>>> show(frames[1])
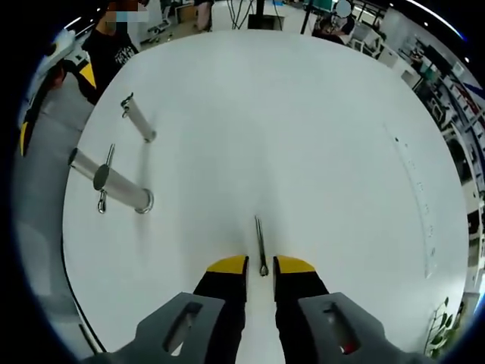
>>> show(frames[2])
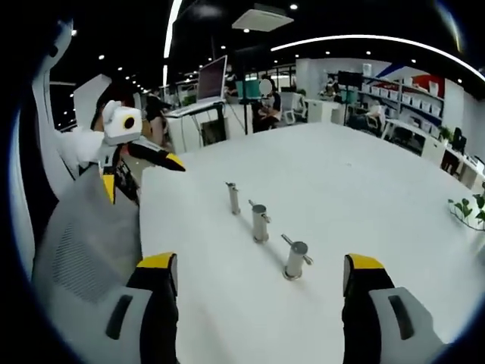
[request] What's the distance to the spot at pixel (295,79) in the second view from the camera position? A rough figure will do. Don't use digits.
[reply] four thousand eight hundred nineteen millimetres
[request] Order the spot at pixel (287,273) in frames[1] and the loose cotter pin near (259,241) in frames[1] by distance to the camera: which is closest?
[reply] the spot at pixel (287,273) in frames[1]
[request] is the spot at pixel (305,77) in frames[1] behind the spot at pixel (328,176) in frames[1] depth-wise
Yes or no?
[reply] yes
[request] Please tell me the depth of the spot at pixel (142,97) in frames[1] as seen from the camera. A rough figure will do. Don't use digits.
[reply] one hundred eighty-nine millimetres
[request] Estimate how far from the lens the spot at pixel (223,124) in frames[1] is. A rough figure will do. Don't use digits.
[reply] one hundred seventy millimetres
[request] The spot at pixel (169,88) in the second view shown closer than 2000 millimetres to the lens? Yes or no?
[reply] no
